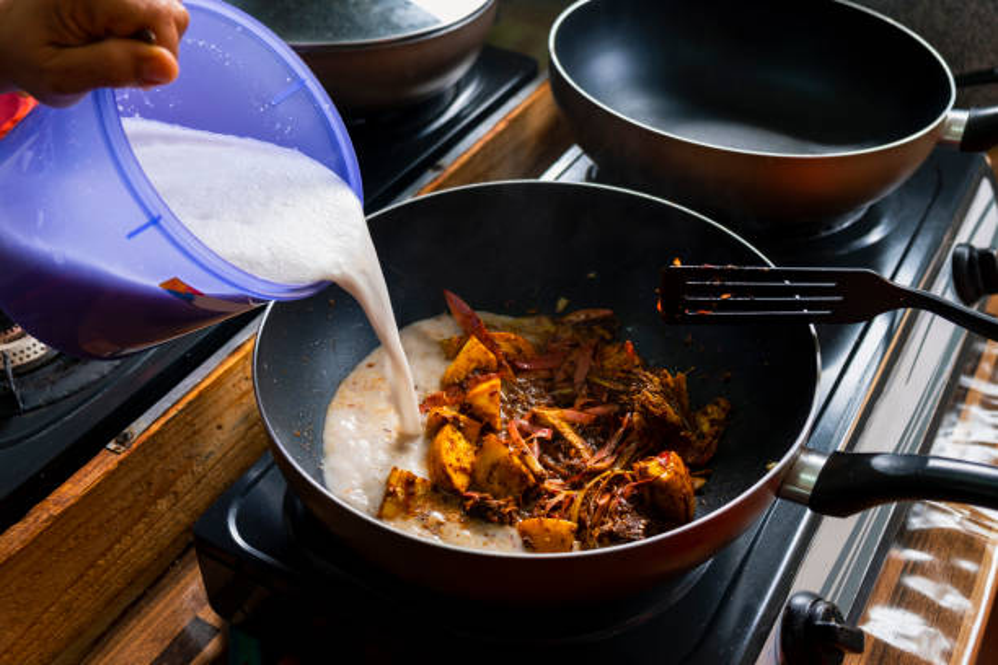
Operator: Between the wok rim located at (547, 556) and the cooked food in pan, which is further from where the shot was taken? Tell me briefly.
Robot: The cooked food in pan is more distant.
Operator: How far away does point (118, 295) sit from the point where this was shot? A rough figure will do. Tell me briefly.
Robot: The depth is 646 millimeters.
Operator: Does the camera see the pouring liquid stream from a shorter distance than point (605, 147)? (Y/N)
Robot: Y
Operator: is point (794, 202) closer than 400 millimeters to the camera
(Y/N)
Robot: N
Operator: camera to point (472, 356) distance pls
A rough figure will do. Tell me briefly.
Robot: It's 831 millimeters away.
